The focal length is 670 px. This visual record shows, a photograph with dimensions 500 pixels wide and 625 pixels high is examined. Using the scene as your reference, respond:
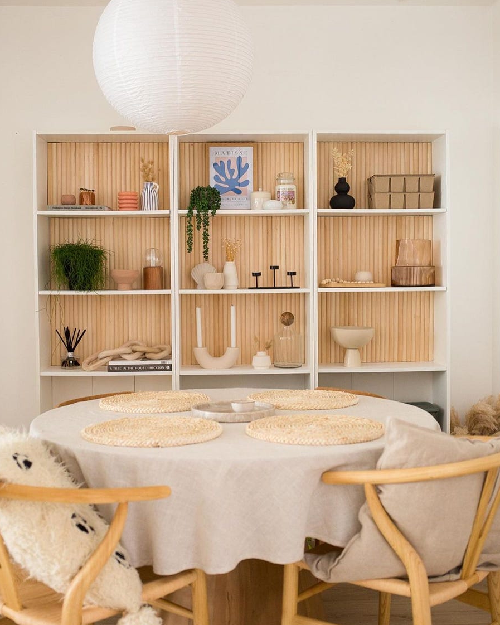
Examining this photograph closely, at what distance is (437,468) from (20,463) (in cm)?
96

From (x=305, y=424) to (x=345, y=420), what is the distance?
0.15m

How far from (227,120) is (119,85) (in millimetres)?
1886

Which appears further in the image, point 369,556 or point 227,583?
point 227,583

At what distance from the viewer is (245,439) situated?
188cm

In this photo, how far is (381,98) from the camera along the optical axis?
391cm

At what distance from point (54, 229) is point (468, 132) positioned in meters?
2.48

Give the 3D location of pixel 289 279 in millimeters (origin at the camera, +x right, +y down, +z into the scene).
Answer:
(233, -197, 3947)

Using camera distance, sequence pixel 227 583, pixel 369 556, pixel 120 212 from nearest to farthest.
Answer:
1. pixel 369 556
2. pixel 227 583
3. pixel 120 212

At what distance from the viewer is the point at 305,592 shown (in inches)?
74.6

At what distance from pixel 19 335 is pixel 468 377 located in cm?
265

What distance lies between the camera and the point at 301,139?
384cm

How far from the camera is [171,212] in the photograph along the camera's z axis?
3.61 meters

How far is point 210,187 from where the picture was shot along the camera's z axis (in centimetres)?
370

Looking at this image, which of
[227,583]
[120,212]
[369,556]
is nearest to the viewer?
[369,556]

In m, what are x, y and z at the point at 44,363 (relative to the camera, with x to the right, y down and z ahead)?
(-1.14, 0.28, 3.72)

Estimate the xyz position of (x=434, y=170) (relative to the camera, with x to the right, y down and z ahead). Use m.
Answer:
(1.07, -0.83, 3.90)

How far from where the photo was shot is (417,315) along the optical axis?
3980 mm

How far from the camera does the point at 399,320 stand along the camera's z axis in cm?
398

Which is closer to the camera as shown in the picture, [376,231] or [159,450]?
[159,450]

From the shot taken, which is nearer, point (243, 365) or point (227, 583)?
point (227, 583)

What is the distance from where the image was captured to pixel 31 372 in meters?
3.92

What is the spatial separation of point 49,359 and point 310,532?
2.49 m
